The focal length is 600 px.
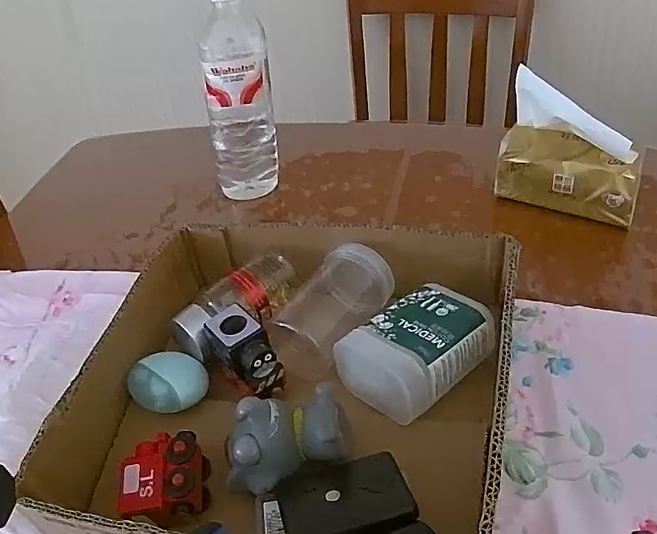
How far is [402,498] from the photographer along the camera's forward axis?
282mm

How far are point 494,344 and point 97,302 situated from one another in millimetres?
335

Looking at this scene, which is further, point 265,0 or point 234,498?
point 265,0

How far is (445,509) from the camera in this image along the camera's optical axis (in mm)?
303

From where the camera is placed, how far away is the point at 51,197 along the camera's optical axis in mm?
690

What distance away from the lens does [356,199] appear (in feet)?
1.91

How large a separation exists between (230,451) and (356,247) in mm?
168

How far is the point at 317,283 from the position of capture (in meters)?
0.40

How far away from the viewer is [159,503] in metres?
0.30

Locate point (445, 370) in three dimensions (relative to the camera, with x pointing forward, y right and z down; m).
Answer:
(0.341, 0.067, 0.059)

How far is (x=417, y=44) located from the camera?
1.21 m

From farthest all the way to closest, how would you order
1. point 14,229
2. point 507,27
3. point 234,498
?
point 507,27, point 14,229, point 234,498

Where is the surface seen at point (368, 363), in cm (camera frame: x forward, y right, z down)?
(34.4, 2.3, 5.5)

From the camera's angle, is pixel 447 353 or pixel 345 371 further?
pixel 345 371

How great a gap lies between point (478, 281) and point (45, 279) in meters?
0.40

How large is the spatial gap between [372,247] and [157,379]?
171mm

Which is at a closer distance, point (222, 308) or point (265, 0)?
point (222, 308)

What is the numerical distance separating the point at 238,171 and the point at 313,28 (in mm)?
828

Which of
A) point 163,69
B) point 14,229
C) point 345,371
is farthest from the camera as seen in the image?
point 163,69

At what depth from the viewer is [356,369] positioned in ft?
1.17

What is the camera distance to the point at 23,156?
168.3 centimetres

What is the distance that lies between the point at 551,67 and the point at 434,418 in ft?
3.62

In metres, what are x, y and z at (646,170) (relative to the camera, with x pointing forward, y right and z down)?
(0.593, 0.339, -0.119)
